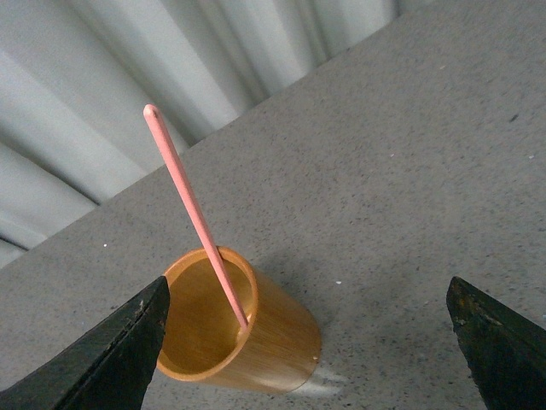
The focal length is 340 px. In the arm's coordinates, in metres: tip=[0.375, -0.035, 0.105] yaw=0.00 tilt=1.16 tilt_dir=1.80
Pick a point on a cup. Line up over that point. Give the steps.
Cup: at (270, 358)
Spot straight below the gripper: (404, 373)
Error right in the image ≈ -0.066 m
Error up in the image ≈ 0.001 m
Image right, in the arm's axes = (cos(yaw), sin(yaw)) = (cos(0.00), sin(0.00)) = (1.000, 0.000)
Image up, in the arm's axes = (-sin(yaw), cos(yaw)) = (0.000, 1.000)
Move = error right · image right + error up · image up = -0.066 · (1.000, 0.000) + 0.001 · (0.000, 1.000) = (-0.066, 0.001) m
Target = tip + move = (0.375, -0.035) + (-0.066, 0.001) = (0.309, -0.034) m
Distance to move = √((-0.066)² + 0.001²) = 0.066 m
Already lined up (within 0.02 m)? 0.066 ≥ 0.02, so no
